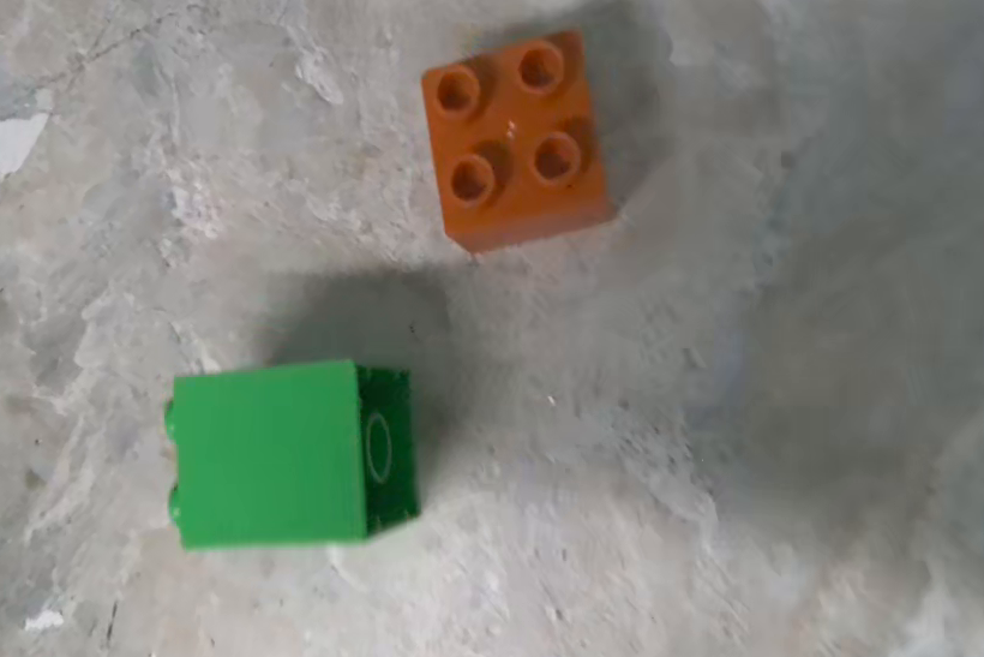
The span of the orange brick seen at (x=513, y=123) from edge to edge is three centimetres.
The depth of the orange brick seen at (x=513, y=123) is sixteen centimetres.
